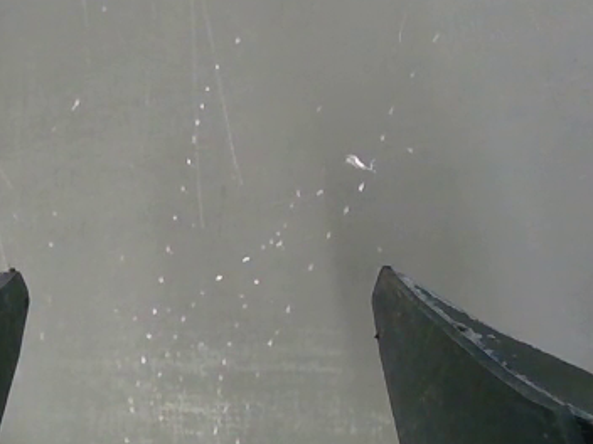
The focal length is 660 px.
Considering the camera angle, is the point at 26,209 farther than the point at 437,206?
Yes

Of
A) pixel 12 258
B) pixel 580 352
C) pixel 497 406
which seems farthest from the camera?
pixel 12 258

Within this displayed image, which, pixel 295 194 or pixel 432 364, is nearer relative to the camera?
pixel 432 364

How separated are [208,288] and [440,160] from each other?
0.117 m

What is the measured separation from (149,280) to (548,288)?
0.572 ft

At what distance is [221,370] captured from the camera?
11.72 inches

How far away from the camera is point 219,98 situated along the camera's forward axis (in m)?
0.316

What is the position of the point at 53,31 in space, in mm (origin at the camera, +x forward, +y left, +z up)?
(359, 138, 109)

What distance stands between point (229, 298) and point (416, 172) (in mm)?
99

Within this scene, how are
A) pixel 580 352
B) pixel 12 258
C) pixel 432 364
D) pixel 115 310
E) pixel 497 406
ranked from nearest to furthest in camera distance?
pixel 497 406 → pixel 432 364 → pixel 580 352 → pixel 115 310 → pixel 12 258

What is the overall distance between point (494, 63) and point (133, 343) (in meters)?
0.204

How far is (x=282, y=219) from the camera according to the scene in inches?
11.70

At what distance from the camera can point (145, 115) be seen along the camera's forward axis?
0.330 meters

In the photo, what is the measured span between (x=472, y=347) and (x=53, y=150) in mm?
297

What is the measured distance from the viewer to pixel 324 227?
0.953 ft

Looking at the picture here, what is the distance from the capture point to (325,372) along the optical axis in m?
0.282

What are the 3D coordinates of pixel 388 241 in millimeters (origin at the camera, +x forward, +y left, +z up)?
(280, -37, -8)

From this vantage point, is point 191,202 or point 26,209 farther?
point 26,209

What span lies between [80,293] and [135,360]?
1.88 inches

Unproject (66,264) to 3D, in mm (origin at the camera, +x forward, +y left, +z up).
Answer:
(335, 120, -23)

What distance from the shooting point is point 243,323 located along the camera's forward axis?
0.297 metres

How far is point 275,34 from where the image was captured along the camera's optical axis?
12.22 inches

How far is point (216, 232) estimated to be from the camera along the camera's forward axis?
30.8 centimetres
